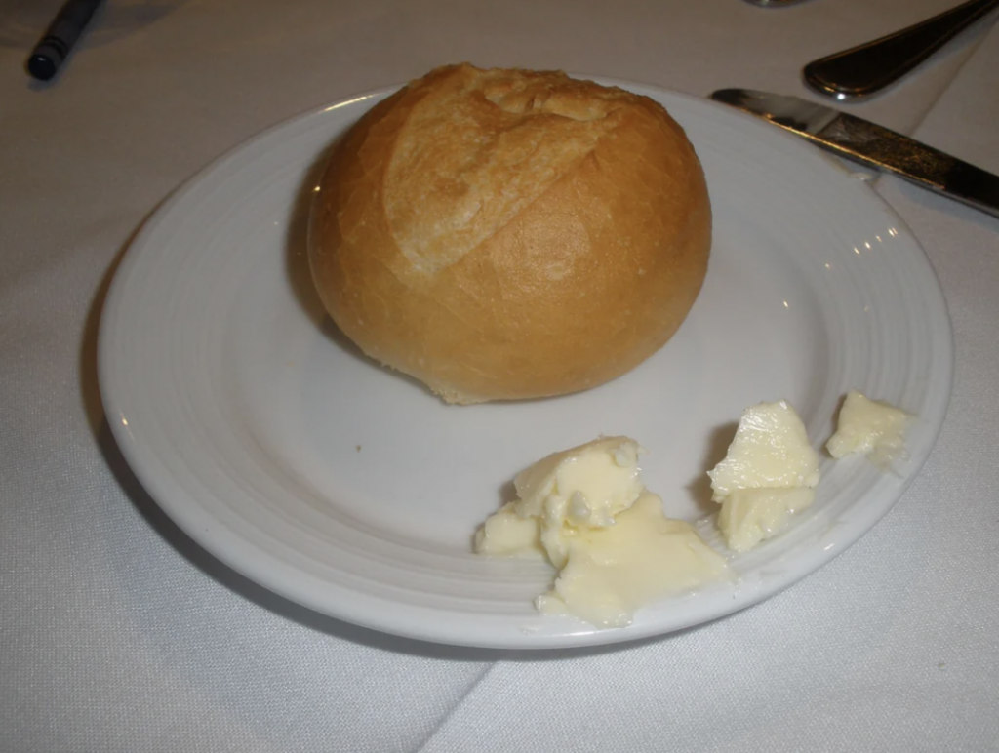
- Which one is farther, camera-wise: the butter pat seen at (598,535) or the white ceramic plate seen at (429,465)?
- the white ceramic plate
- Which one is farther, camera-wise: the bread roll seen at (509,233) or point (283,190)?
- point (283,190)
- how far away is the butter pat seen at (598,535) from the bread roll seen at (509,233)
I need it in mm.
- 57mm
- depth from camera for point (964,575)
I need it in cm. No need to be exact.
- 19cm
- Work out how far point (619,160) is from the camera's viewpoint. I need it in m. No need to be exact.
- 0.20m
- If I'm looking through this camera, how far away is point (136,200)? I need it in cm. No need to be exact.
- 27cm
